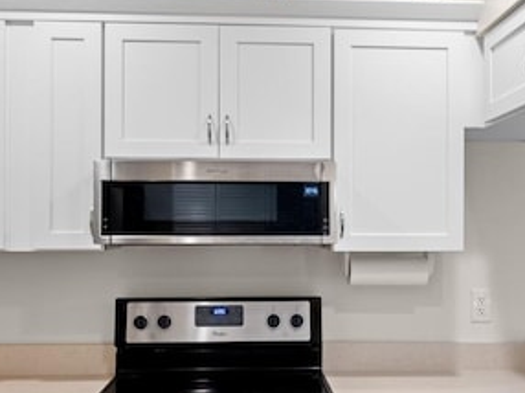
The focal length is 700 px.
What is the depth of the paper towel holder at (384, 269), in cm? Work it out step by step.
Edge pixels: (346, 269), (433, 269)
True size: about 31.0 cm
Size in pixels = 433 - 346 = 87 px
Distance from the camera = focal length * true size / size in pixels = 700 * 31.0 / 87 = 249.4 cm
